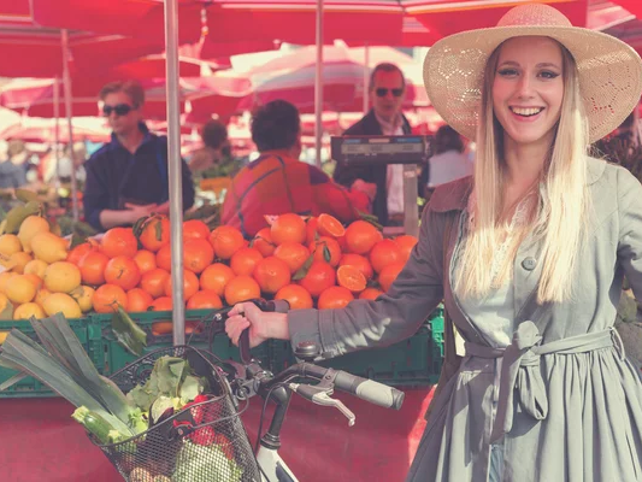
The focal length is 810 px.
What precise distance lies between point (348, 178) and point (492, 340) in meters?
3.50

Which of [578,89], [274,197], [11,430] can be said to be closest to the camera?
[578,89]

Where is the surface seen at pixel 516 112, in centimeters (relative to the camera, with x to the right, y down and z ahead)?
(48, -32, 202)

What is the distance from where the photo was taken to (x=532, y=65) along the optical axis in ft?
6.68

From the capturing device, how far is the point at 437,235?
2199 millimetres

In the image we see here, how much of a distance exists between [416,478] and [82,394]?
0.86m

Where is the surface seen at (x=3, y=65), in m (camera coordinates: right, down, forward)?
(-2.60, -1.43, 6.62)

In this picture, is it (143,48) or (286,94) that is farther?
(286,94)

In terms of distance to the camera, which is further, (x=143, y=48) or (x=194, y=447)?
(x=143, y=48)

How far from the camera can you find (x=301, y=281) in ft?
9.57

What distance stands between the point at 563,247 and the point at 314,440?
1.23 m

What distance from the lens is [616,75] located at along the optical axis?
2.14 m

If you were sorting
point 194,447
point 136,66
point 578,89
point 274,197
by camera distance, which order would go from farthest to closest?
point 136,66 → point 274,197 → point 578,89 → point 194,447

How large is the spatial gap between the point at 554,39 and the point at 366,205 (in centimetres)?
219

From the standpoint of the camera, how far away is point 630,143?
12.3 feet

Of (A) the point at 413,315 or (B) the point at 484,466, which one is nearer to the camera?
(B) the point at 484,466

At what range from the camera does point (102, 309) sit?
2.79 metres

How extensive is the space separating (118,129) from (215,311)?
3005 mm

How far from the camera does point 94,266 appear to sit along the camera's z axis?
116 inches

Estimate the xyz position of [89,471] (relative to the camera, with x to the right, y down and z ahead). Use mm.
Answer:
(-755, 753, 2643)

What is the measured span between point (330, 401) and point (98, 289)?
55.7 inches

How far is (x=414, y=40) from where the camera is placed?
7170mm

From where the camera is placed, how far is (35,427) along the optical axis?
266cm
